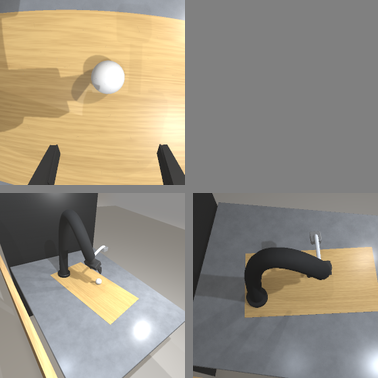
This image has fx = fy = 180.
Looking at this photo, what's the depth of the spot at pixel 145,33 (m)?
0.242 metres.

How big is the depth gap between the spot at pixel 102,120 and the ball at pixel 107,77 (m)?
0.049 metres.

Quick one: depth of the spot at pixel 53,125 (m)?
0.266 metres.

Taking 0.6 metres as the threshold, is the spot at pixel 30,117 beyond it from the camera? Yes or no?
No.

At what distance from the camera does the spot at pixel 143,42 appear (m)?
0.243 metres.

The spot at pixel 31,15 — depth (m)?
0.255 metres.

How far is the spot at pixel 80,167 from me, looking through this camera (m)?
0.268 metres.

